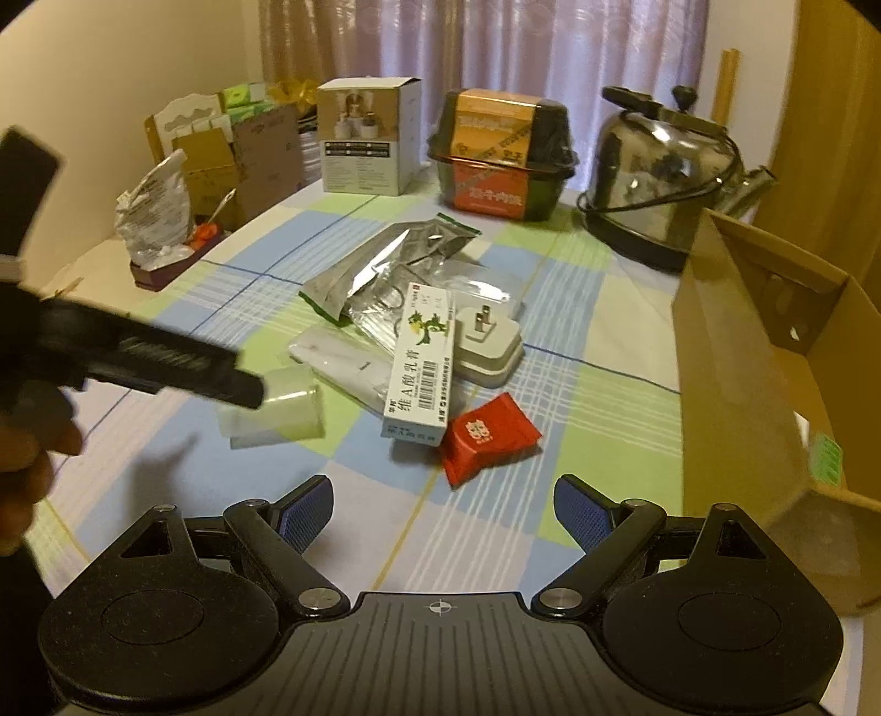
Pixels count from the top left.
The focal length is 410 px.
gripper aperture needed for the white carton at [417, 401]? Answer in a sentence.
The real width of the white carton at [417, 401] is roughly 39 millimeters.

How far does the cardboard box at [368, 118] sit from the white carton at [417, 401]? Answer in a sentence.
The cardboard box at [368, 118] lies at a distance from the white carton at [417, 401] of about 482 millimeters.

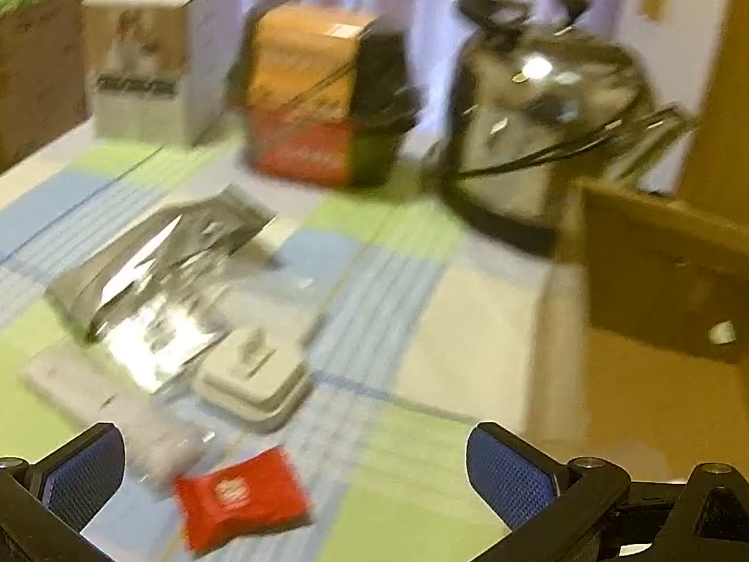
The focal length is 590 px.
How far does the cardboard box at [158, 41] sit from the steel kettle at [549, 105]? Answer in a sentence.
The cardboard box at [158, 41] lies at a distance from the steel kettle at [549, 105] of about 413 millimeters.

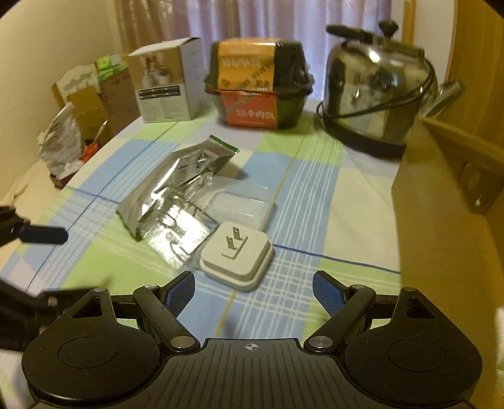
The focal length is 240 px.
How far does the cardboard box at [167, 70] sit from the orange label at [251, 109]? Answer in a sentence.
The cardboard box at [167, 70] lies at a distance from the orange label at [251, 109] of about 204 millimeters.

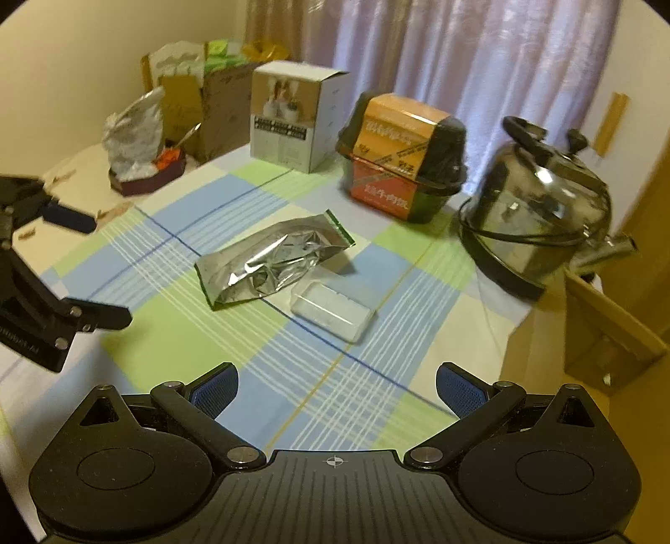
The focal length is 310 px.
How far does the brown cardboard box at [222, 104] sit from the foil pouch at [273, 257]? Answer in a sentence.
The brown cardboard box at [222, 104] lies at a distance from the foil pouch at [273, 257] of about 1051 millimeters.

